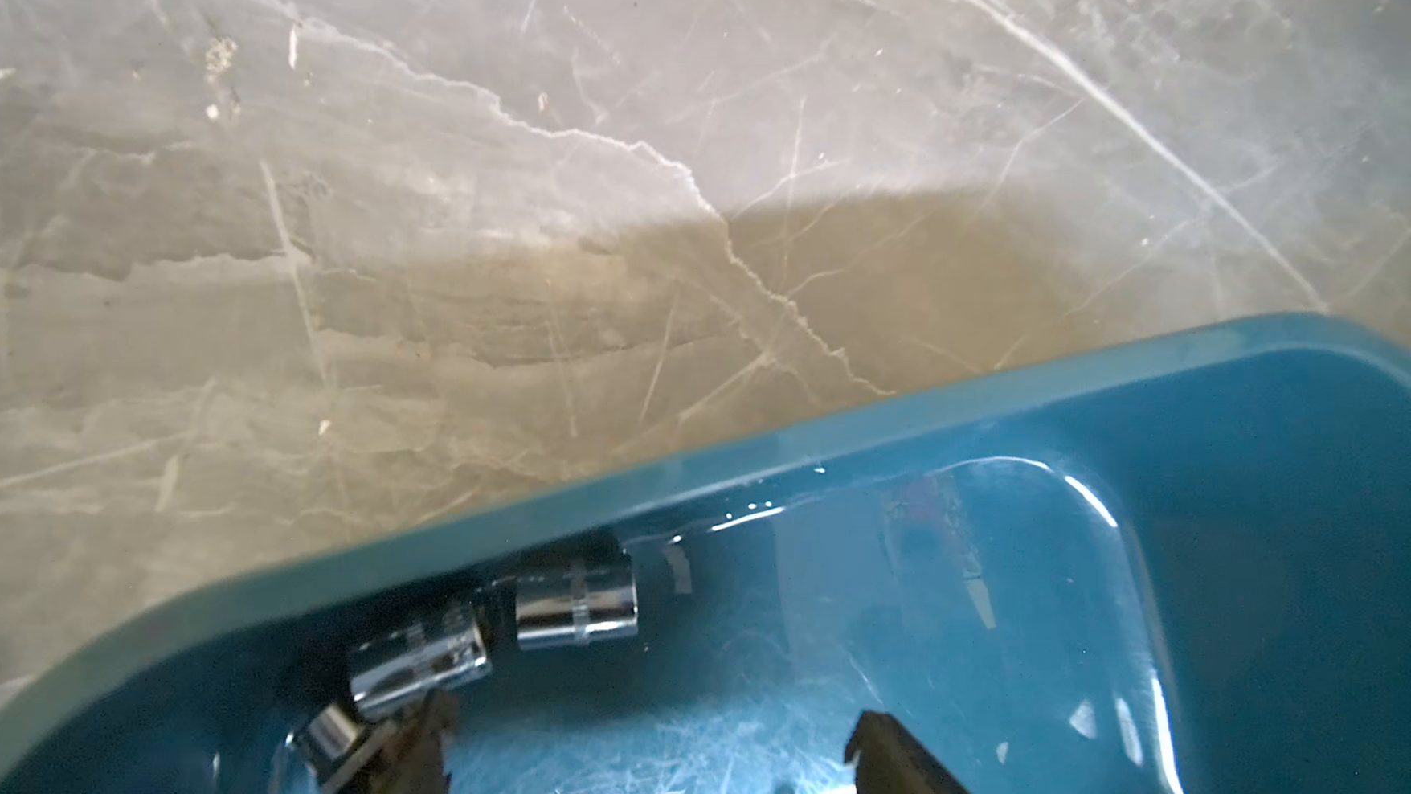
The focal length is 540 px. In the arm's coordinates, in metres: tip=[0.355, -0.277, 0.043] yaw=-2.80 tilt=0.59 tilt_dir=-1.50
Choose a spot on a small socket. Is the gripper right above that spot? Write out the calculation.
Small socket: pixel (333, 735)
Where the gripper would land: (620, 684)
Gap right in the picture ≈ -0.057 m
Gap up in the picture ≈ -0.002 m
Picture right, in the arm's axes = (cos(yaw), sin(yaw)) = (cos(-2.80), sin(-2.80)) = (-0.942, -0.335)
Picture up, in the arm's axes = (-sin(yaw), cos(yaw)) = (0.335, -0.942)
Move = gap right × picture right + gap up × picture up = -0.057 × (-0.942, -0.335) + (-0.002) × (0.335, -0.942) = (0.053, 0.021) m
New position = tip + move = (0.355, -0.277) + (0.053, 0.021) = (0.408, -0.256) m
Length of the move = √(0.053² + 0.021²) = 0.057 m
Lined up (within 0.02 m)? 0.057 ≥ 0.02, so no
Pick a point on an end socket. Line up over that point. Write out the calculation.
End socket: pixel (576, 611)
Where the gripper would land: (620, 684)
Gap right in the picture ≈ -0.010 m
Gap up in the picture ≈ 0.019 m
Picture right, in the arm's axes = (cos(yaw), sin(yaw)) = (cos(-2.80), sin(-2.80)) = (-0.942, -0.335)
Picture up, in the arm's axes = (-sin(yaw), cos(yaw)) = (0.335, -0.942)
Move = gap right × picture right + gap up × picture up = -0.010 × (-0.942, -0.335) + 0.019 × (0.335, -0.942) = (0.016, -0.015) m
New position = tip + move = (0.355, -0.277) + (0.016, -0.015) = (0.371, -0.292) m
Length of the move = √(0.016² + (-0.015)²) = 0.022 m
Already lined up (within 0.02 m)? 0.022 ≥ 0.02, so no
